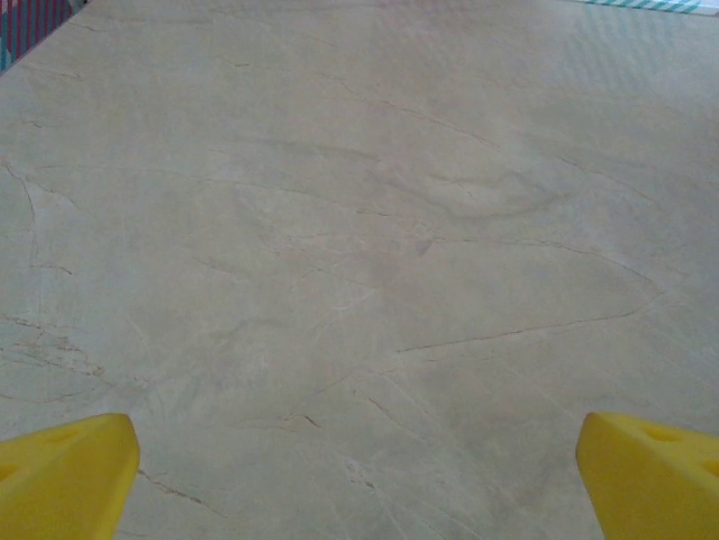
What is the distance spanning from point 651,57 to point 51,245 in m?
0.386

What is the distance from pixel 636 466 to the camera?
7.5 cm

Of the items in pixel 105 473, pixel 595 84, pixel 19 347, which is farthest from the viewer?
pixel 595 84

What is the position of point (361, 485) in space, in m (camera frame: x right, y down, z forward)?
(0.003, 0.066, 0.136)

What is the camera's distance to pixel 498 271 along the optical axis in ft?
0.617

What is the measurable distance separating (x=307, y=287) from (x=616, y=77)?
0.855ft

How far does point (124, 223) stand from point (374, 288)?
11.4 cm

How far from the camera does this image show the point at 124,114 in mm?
241

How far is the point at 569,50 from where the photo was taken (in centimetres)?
30.9

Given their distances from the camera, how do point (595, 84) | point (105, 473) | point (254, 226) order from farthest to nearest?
point (595, 84) → point (254, 226) → point (105, 473)

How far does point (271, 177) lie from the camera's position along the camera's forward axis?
0.216 m

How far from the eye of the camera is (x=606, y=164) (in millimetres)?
235

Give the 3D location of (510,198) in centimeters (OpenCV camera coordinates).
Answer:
(7.7, -3.6, 21.5)

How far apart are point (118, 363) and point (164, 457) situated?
0.128 feet

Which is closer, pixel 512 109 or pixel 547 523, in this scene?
pixel 547 523

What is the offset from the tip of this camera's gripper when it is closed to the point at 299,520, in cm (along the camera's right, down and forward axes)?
(-1.7, 3.8, 3.7)

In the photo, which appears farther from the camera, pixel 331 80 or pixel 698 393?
pixel 331 80

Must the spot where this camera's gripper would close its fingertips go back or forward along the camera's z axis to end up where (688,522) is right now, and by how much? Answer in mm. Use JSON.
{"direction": "back", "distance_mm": 28}

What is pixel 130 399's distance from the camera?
0.486 feet

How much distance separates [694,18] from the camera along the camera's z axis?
348 millimetres

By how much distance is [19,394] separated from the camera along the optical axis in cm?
14.7

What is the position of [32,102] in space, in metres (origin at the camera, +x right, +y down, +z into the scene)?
(-0.179, -0.094, 0.243)

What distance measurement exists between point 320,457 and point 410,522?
33 mm

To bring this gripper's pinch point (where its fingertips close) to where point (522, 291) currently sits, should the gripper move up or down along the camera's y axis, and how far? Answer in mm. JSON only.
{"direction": "up", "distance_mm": 27}

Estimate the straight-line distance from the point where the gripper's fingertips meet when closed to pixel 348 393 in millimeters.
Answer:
61

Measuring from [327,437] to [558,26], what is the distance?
344 millimetres
